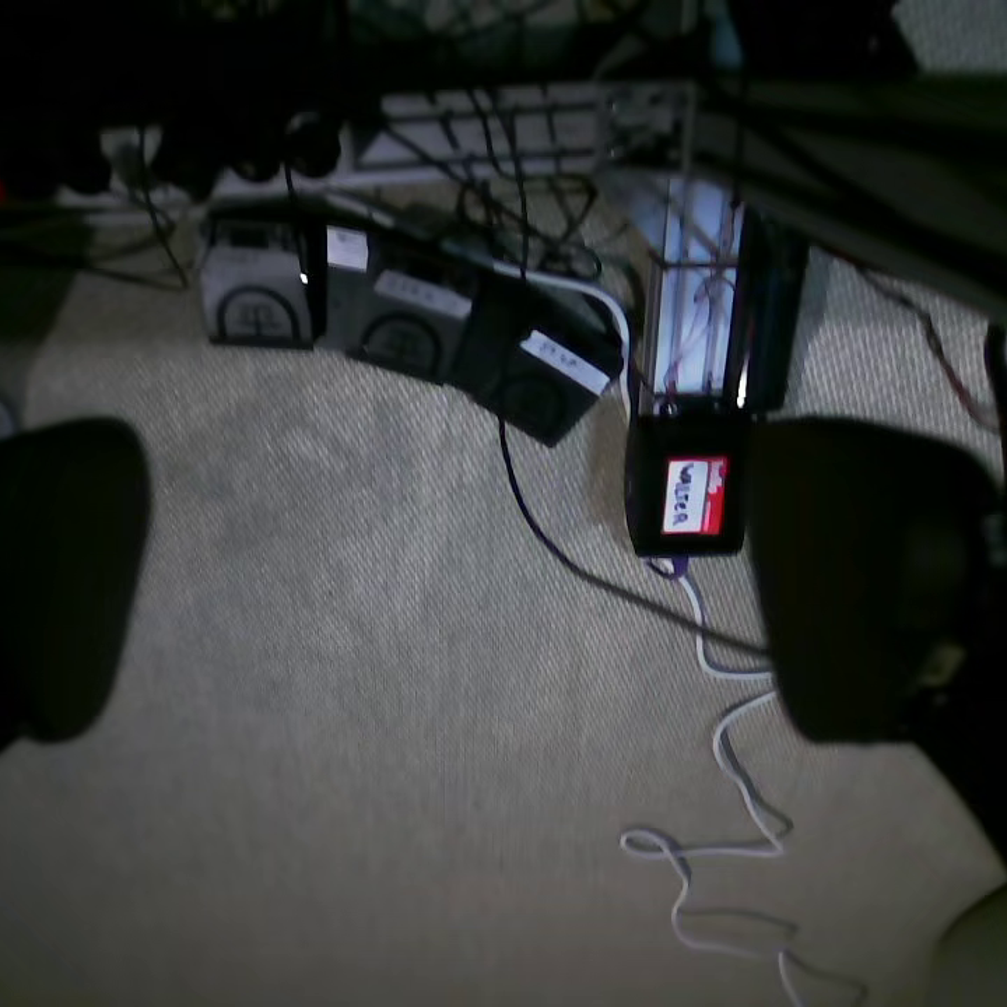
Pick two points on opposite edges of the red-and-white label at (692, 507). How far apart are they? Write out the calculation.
Actual span ~ 6.7 cm
Edges: (691, 534), (696, 458)
Span in pixels = sqrt((696 - 691)**2 + (534 - 458)**2) = 76 px
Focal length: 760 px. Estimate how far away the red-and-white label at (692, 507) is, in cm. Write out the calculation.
Depth = focal length * actual span / span in pixels = 760 * 6.7 / 76 = 67.0 cm
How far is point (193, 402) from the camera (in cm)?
73.4
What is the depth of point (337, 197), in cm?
60.9
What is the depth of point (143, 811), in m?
1.062
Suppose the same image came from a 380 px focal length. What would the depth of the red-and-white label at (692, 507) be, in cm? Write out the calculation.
Depth = focal length * actual span / span in pixels = 380 * 6.7 / 76 = 33.5 cm
